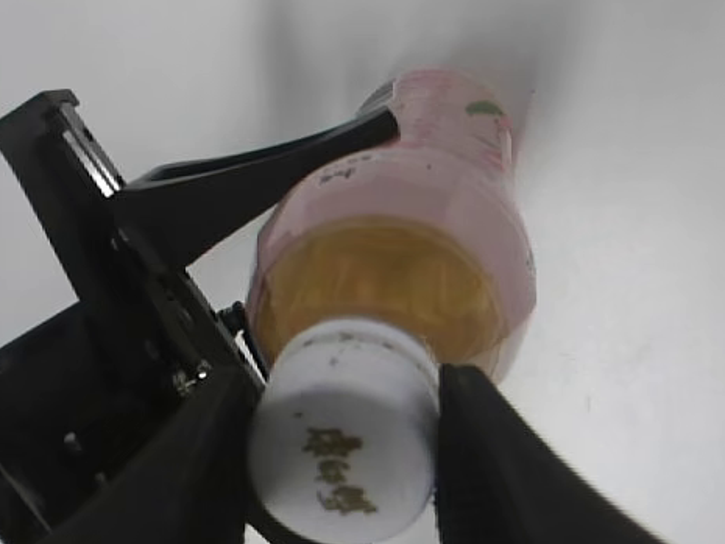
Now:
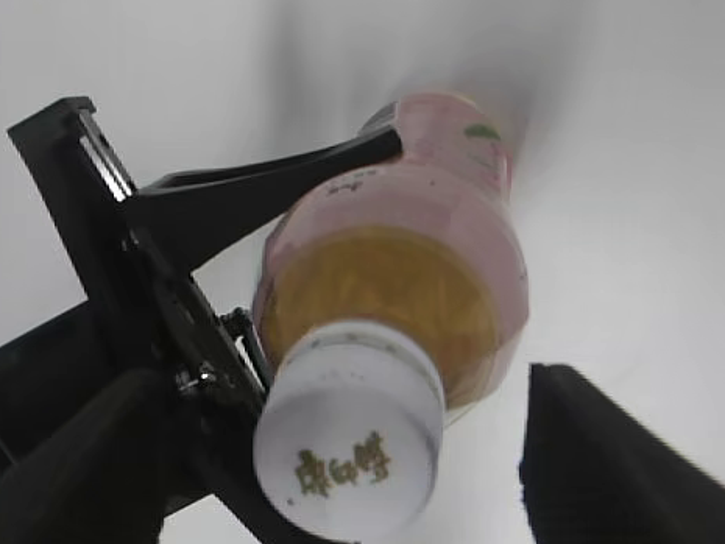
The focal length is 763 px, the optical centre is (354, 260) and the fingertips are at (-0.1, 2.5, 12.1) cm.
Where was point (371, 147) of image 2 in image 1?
[366, 130]
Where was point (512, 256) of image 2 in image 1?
[516, 240]
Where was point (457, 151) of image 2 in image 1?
[457, 131]
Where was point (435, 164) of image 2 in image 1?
[433, 146]
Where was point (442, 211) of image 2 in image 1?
[439, 196]
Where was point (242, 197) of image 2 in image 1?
[233, 187]
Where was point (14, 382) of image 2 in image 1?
[4, 389]
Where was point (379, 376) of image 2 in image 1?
[374, 377]
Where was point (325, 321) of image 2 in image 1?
[317, 319]
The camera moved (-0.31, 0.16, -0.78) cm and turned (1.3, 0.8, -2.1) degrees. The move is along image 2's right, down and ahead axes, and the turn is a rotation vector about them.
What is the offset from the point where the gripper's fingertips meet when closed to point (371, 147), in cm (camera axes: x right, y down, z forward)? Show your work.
In image 1: (366, 130)
Lens distortion: small
Corrected for the turn = (366, 130) rotated by (-1.3, -0.8, 2.1) degrees = (360, 148)
Shift in x = 360 - 371 = -11 px
Pixels from centre = 360 - 354 = 6 px
Depth = (focal length × move right - pixels from centre × move ahead) / shift = (763 × (-0.31) - 6 × (-0.78)) / (-11) = (-236.53 - (-4.68)) / (-11) = -231.85 / (-11) = 21.1 cm
Right of the camera = (x - centre x) × depth / focal length = (371 - 354) × 21.1 / 763 = 0.5 cm
Down from the camera = (y - centre y) × depth / focal length = (147 - 260) × 21.1 / 763 = -3.1 cm
From the fingertips = (right, down, depth) - fingertips = (0.5, -3.1, 21.1) - (-0.1, 2.5, 12.1) = (0.6, -5.6, 9.0) cm
If I closed now, would that point be between the fingertips? no
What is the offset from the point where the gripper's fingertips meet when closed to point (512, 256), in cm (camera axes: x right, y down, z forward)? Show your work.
In image 1: (516, 240)
Lens distortion: small
Corrected for the turn = (516, 240) rotated by (-1.3, -0.8, 2.1) degrees = (505, 263)
Shift in x = 505 - 512 = -7 px, too small to triangulate
Estimated depth ≈ 17.0 cm
Right of the camera = (x - centre x) × depth / focal length = (512 - 354) × 17.0 / 763 = 3.5 cm
Down from the camera = (y - centre y) × depth / focal length = (256 - 260) × 17.0 / 763 = -0.1 cm
From the fingertips = (right, down, depth) - fingertips = (3.5, -0.1, 17.0) - (-0.1, 2.5, 12.1) = (3.6, -2.6, 4.9) cm
If I closed now, would that point be between the fingertips? no
